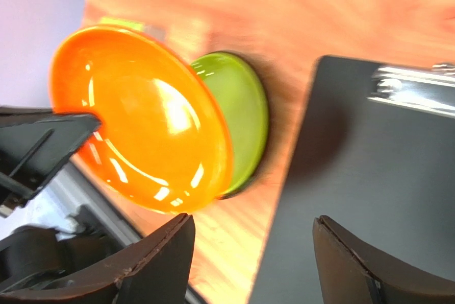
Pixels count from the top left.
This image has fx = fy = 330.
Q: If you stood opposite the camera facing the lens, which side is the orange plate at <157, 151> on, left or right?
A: Right
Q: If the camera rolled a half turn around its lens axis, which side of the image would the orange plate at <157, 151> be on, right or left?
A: Right
